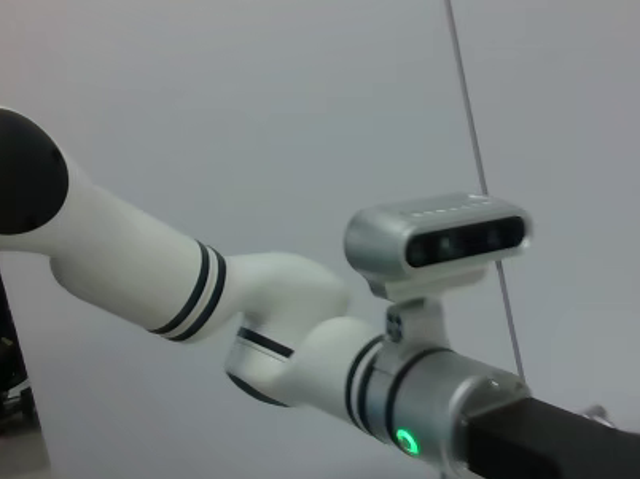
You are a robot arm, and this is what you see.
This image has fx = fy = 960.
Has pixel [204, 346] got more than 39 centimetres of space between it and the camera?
Yes
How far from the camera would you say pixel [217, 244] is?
80.6 centimetres
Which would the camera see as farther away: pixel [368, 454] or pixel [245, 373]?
Pixel [368, 454]
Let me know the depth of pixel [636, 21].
77.4 centimetres
